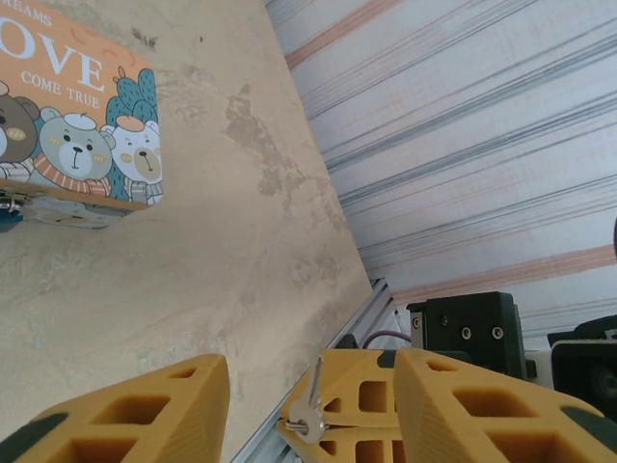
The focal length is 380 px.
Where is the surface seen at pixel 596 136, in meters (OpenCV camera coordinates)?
(0.441, -0.140, 0.561)

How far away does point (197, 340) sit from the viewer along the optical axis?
14.12 inches

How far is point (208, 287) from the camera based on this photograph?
38.7 centimetres

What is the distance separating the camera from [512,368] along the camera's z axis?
0.149 metres

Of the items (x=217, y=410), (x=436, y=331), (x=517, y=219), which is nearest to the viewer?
(x=217, y=410)

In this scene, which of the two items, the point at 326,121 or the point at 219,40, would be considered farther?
the point at 326,121

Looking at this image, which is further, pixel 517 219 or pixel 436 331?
pixel 517 219

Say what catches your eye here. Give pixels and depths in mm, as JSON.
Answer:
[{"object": "key", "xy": [310, 410], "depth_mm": 125}]

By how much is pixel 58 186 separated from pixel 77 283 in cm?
9.5

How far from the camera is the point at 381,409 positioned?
0.434 feet

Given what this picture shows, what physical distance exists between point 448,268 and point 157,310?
552 millimetres

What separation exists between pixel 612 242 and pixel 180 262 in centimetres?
64.4

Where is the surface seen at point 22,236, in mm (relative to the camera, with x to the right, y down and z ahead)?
(-199, 5, 262)

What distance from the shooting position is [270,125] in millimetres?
574

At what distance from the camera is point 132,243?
13.04 inches

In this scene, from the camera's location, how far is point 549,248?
62.5 centimetres

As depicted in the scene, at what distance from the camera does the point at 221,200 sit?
441mm

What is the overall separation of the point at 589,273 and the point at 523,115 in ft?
0.918
